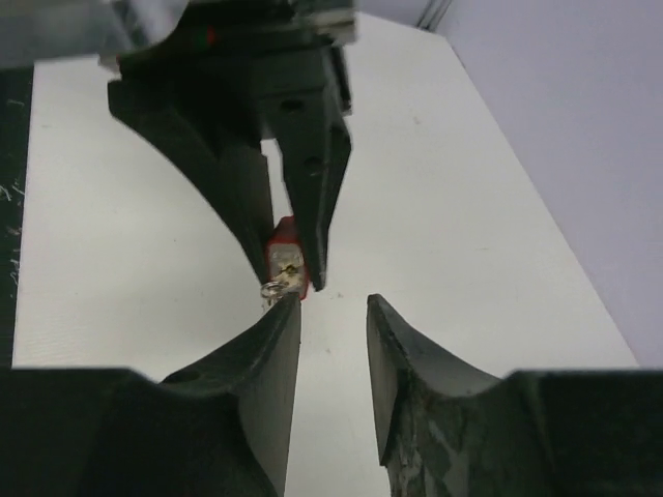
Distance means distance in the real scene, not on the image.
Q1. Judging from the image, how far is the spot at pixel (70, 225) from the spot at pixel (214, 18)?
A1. I get 0.298 meters.

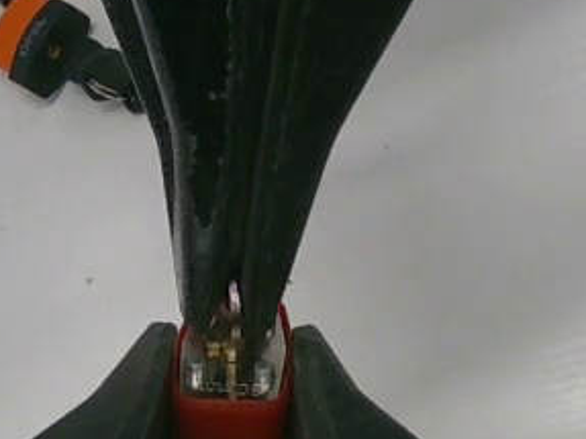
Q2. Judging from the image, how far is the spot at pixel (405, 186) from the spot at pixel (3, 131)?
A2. I get 0.214 meters.

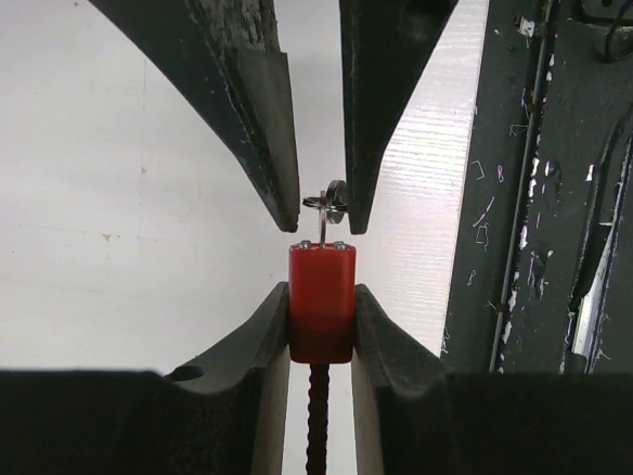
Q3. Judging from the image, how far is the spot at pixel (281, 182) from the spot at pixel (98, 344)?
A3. I get 0.309 meters.

